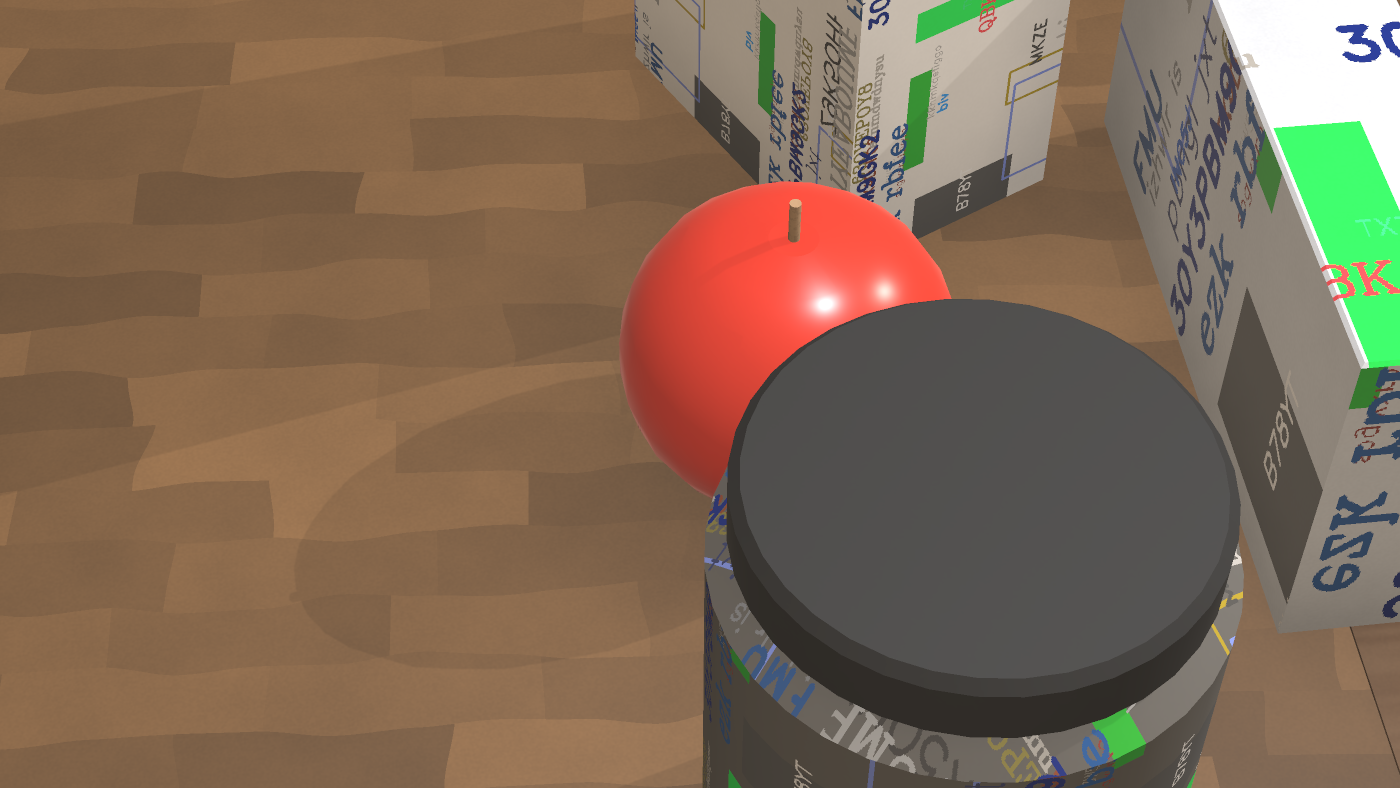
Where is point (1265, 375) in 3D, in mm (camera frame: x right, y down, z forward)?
(120, -4, 514)

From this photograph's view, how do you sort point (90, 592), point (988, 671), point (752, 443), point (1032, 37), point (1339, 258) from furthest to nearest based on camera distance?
point (1032, 37)
point (90, 592)
point (1339, 258)
point (752, 443)
point (988, 671)

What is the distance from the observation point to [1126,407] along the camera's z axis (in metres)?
0.40

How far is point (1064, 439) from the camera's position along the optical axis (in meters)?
0.39

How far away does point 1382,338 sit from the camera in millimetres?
461

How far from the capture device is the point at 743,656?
1.271 feet

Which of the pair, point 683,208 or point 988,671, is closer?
point 988,671

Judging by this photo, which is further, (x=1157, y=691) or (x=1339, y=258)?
(x=1339, y=258)

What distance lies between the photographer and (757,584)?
1.238ft

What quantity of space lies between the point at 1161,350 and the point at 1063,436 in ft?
0.63

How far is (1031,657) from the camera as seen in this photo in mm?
364

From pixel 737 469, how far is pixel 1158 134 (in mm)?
229

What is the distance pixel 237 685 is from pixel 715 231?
140mm

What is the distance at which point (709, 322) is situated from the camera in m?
0.50

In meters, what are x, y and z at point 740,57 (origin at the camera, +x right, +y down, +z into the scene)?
(0.010, -0.082, 0.592)

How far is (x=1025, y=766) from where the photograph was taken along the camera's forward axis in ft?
1.22

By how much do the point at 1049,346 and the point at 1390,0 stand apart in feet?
0.56
